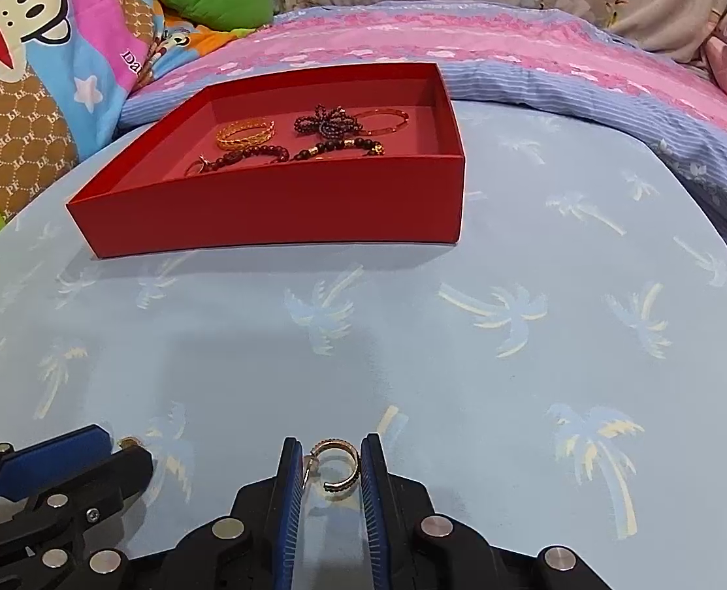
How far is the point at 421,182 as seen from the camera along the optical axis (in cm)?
18.5

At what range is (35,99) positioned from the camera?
0.327 m

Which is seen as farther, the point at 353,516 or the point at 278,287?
the point at 278,287

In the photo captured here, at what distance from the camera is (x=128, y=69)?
0.487m

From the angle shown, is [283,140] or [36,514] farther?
[283,140]

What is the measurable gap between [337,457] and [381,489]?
0.155ft

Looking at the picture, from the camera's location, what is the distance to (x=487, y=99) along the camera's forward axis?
38.5cm

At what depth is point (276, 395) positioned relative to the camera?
154mm

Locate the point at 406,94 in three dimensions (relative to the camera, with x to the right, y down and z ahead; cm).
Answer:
(4.5, -20.1, 36.9)

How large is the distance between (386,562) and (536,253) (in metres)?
0.178

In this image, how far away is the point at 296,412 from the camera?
0.486 feet

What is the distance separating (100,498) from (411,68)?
1.322ft

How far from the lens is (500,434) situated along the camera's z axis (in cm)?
13.4

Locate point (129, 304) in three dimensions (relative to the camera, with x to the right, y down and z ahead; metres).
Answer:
(-0.133, 0.002, 0.204)

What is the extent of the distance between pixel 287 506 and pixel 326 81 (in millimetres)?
388

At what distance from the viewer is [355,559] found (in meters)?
0.107

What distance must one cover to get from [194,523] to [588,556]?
0.452 ft

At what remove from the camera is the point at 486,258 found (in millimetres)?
202

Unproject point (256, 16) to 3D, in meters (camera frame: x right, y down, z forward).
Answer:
(-0.242, -0.704, 0.806)

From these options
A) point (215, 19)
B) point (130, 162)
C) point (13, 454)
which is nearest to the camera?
point (13, 454)

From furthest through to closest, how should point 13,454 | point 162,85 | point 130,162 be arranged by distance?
1. point 162,85
2. point 130,162
3. point 13,454

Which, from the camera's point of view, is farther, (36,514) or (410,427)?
(410,427)

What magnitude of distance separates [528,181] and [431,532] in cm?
24.7
